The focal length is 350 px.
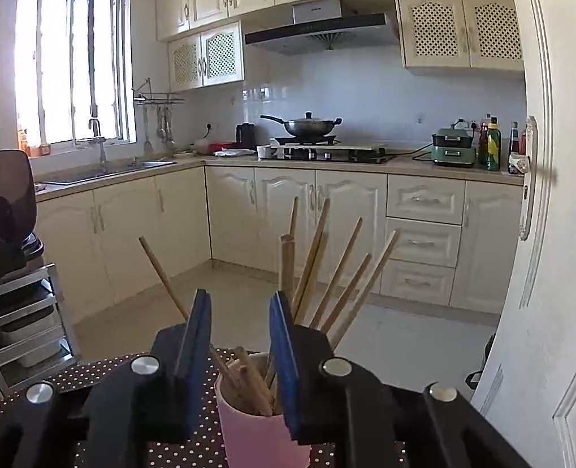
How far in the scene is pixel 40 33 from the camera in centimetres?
150.0

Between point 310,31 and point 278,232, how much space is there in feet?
3.787

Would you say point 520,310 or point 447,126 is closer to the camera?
point 520,310

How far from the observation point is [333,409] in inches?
2.82

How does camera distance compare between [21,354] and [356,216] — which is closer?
[21,354]

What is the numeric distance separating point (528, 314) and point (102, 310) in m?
1.783

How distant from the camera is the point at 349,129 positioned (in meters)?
2.114

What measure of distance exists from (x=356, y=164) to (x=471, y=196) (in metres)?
0.588

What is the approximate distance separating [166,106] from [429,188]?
1.967 meters

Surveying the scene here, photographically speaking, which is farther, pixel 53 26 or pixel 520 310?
pixel 53 26

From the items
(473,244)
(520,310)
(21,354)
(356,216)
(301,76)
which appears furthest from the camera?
(301,76)

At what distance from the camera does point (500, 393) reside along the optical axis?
56.3 cm

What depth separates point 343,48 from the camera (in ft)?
6.432

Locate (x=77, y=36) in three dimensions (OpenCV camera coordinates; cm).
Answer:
(-136.9, -132.3, 174.5)

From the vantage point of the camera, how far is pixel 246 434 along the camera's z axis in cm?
21.6

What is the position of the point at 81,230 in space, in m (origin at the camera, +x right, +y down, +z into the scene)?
(-0.969, -0.005, 1.445)

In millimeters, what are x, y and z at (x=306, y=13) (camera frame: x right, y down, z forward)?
(141, -1243, 1706)

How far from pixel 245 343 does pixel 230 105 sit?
1.774 meters

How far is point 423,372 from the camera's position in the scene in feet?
4.199

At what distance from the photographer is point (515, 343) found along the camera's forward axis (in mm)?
555

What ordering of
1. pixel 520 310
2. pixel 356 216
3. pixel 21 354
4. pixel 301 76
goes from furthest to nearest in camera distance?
pixel 301 76, pixel 356 216, pixel 21 354, pixel 520 310

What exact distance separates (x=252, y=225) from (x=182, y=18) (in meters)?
1.565

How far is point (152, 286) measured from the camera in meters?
1.906
